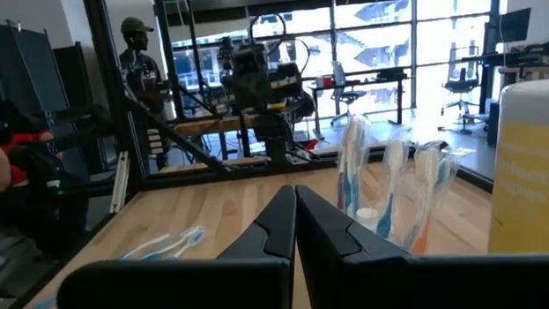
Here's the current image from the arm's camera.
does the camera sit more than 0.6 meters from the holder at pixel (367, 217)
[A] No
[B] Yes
A
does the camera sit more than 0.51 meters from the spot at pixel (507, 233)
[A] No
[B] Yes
A
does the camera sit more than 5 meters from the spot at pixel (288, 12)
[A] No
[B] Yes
A
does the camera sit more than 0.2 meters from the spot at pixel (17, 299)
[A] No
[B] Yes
B
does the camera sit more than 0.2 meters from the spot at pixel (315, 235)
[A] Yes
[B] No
B
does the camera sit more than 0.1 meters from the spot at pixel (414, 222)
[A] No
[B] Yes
B
